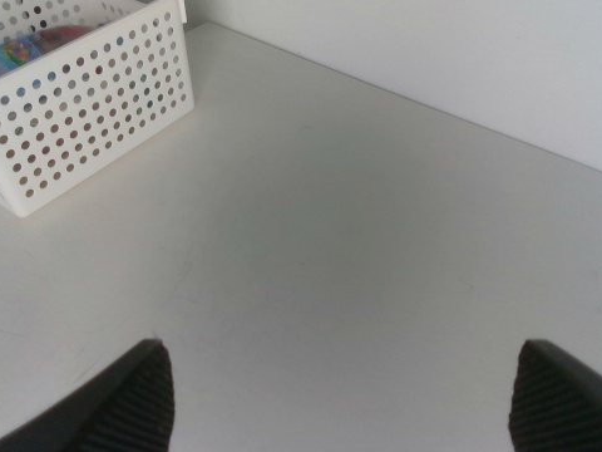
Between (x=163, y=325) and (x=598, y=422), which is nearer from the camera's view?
(x=598, y=422)

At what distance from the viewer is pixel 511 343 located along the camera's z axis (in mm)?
431

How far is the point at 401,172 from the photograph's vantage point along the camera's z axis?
0.585 meters

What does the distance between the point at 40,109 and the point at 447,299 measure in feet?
1.267

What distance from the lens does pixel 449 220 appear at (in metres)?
0.530

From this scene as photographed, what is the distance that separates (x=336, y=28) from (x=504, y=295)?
0.390m

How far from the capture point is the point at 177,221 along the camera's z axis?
0.543m

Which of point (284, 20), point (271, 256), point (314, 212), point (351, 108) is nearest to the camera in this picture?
point (271, 256)

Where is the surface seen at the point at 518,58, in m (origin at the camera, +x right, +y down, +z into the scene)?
(0.212, -0.163, 0.554)

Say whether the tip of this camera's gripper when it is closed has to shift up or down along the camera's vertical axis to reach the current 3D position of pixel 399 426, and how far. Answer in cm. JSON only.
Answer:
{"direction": "down", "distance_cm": 10.4}

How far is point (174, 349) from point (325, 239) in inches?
6.56

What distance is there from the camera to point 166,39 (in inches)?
23.24

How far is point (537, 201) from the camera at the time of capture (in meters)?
0.543

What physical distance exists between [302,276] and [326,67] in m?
0.361

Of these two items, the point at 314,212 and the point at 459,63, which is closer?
the point at 314,212

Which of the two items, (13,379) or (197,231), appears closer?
(13,379)

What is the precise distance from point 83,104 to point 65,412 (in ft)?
1.657

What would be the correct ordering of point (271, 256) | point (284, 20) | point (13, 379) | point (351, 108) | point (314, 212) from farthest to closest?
point (284, 20) > point (351, 108) > point (314, 212) > point (271, 256) > point (13, 379)

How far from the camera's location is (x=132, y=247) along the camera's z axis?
0.520m

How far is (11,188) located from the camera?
20.36 inches

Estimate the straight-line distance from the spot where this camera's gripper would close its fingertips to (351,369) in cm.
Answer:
31.3

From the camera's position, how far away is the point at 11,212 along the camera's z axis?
0.560 metres

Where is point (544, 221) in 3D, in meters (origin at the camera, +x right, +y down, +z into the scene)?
(0.225, -0.004, 0.523)

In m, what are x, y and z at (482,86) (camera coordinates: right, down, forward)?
(0.192, -0.148, 0.602)

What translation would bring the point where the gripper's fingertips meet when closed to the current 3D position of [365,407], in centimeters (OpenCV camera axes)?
(3.7, 9.5, 28.1)

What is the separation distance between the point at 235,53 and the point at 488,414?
1.904 feet

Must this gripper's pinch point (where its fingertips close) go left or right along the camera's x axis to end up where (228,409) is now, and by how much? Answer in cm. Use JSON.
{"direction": "left", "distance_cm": 5.9}
